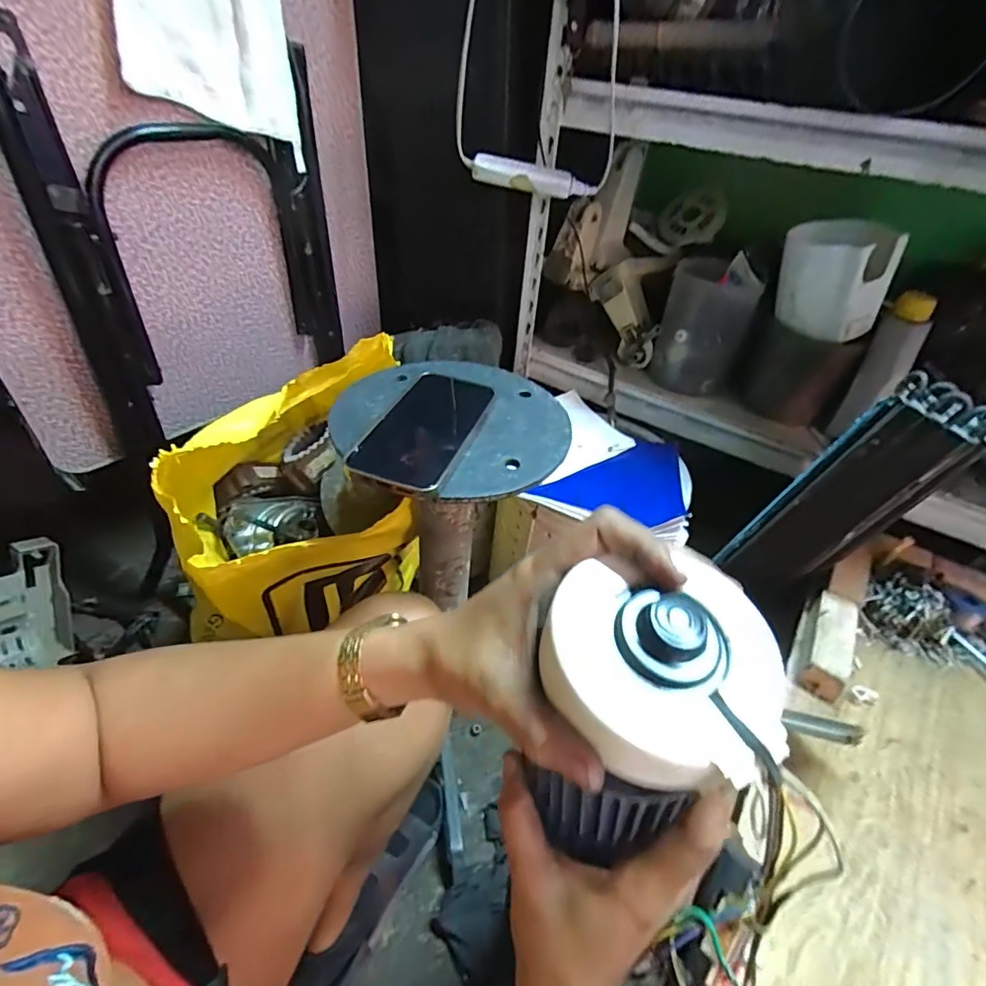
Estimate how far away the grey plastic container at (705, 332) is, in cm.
85.0
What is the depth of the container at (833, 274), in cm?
71.2
